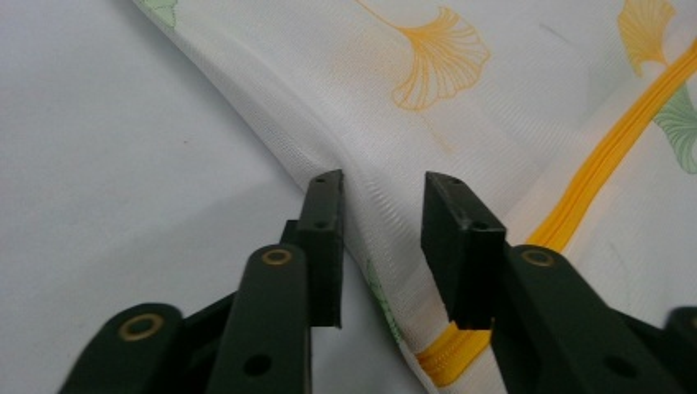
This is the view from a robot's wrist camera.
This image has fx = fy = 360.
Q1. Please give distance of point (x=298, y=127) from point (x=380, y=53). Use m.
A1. 0.056 metres

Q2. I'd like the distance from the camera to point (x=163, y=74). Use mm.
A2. 114 millimetres

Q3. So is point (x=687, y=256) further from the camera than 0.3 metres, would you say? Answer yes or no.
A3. No

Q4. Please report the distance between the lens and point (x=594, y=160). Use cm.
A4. 14.8 centimetres

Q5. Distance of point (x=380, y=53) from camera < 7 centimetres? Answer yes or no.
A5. No

